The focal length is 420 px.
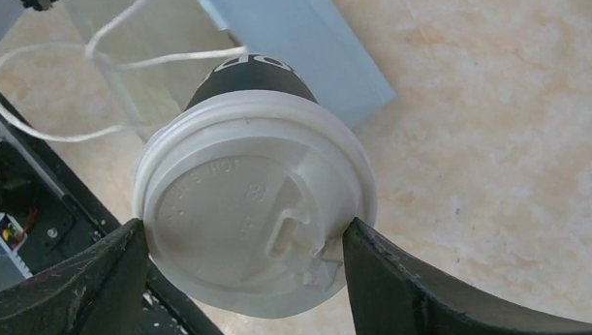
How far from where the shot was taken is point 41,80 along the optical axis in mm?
643

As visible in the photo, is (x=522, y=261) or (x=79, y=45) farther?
(x=79, y=45)

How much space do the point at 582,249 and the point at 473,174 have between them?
0.133 metres

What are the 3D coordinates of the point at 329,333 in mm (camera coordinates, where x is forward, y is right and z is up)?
(503, 39, -198)

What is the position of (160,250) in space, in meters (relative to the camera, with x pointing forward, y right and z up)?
(0.142, -0.047, -0.029)

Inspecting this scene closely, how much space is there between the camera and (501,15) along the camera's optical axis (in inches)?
21.03

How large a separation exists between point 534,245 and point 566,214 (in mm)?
48

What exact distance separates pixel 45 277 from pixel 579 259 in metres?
0.533

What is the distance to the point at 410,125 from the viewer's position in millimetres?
529

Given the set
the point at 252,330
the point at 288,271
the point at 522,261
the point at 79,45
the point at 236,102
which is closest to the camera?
the point at 236,102

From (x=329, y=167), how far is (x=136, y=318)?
0.075 metres

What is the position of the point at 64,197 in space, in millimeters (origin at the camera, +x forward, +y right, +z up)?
(594, -345, -45)

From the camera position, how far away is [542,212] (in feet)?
1.601

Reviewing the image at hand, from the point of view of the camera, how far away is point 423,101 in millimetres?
532

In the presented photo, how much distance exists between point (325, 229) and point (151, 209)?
0.192ft

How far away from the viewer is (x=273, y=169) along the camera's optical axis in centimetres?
13.5

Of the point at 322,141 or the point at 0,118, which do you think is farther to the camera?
the point at 0,118

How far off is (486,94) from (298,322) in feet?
1.169

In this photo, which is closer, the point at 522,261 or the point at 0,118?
the point at 522,261

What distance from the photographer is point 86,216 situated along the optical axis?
0.589 m

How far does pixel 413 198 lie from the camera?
514mm

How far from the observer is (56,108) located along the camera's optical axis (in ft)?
2.062

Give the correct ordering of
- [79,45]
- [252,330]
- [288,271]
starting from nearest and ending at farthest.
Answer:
[288,271]
[252,330]
[79,45]
